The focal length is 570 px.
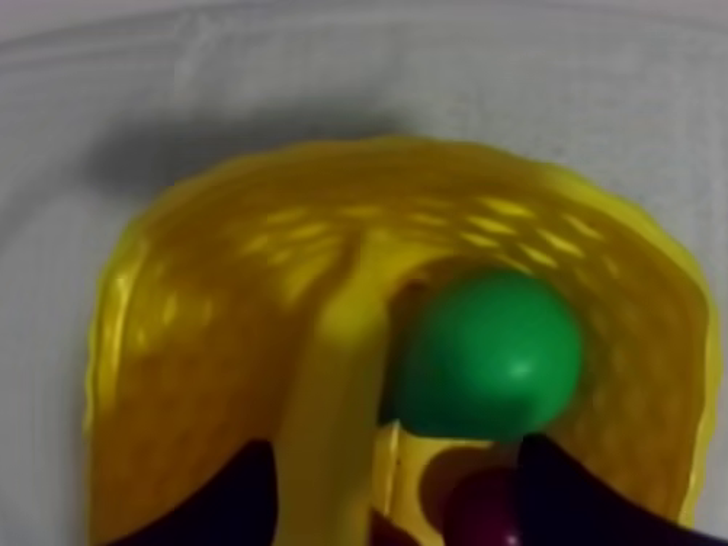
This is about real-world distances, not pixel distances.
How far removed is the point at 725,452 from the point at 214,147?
0.33 metres

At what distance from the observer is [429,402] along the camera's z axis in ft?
0.70

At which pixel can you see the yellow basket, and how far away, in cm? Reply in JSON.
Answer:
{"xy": [186, 320], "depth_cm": 20.6}

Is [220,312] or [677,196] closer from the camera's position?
[220,312]

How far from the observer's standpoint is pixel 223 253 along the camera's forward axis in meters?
0.20

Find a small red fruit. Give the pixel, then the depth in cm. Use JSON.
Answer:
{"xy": [484, 511], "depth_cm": 21.5}

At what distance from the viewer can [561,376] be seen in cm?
20.3

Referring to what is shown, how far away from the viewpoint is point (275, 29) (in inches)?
11.50

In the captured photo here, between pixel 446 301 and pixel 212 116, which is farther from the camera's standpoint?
pixel 212 116

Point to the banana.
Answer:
(330, 408)

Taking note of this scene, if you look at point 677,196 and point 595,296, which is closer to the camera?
point 595,296

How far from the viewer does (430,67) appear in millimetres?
282

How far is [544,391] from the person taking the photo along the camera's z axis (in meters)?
0.20

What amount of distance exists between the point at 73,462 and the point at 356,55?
285mm

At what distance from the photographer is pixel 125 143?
297mm

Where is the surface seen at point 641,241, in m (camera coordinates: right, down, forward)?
(0.091, -0.010, 0.168)

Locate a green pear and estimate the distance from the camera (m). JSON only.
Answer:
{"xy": [491, 356], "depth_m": 0.203}

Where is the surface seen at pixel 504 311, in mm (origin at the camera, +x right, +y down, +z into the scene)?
(53, 14, 207)

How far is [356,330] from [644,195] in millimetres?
167

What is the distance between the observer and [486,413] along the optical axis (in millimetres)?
205

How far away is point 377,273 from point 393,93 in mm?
108
